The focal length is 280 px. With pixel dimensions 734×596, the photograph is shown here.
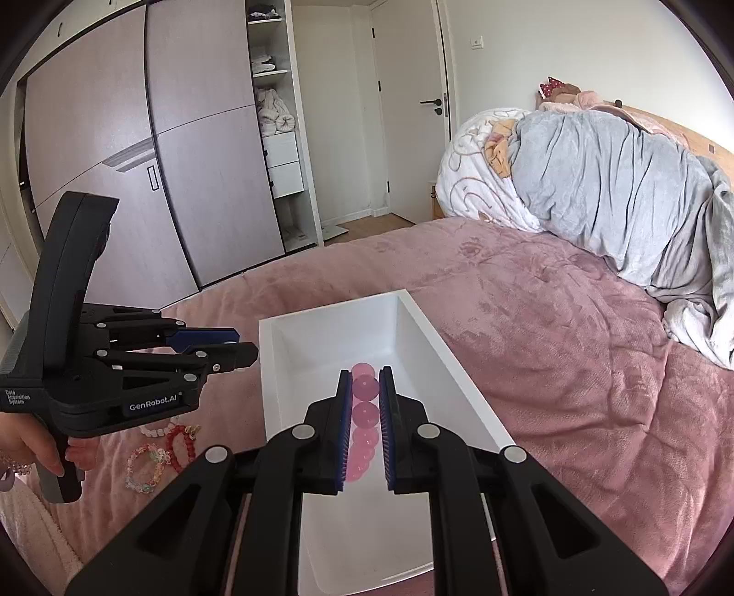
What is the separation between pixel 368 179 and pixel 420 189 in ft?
1.922

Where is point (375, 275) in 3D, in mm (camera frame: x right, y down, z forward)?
(17, -54, 528)

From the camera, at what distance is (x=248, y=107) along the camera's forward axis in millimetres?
1179

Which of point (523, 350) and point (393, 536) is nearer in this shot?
point (393, 536)

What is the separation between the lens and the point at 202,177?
4.072 ft

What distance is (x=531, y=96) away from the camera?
924 mm

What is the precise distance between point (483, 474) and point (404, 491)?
0.023 m

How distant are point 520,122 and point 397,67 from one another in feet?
5.216

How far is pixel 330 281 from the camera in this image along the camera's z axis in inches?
20.05

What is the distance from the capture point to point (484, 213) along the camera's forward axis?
28.99 inches

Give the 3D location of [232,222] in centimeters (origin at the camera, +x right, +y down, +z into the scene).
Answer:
(-78.2, -48.0, 146.7)

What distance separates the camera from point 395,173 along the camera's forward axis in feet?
7.398

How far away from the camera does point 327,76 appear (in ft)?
5.543

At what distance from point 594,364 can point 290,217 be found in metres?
2.109

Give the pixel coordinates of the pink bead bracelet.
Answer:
(365, 413)

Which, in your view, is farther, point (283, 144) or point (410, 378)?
point (283, 144)

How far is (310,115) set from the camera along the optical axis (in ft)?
5.938

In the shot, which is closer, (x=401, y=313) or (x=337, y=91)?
(x=401, y=313)
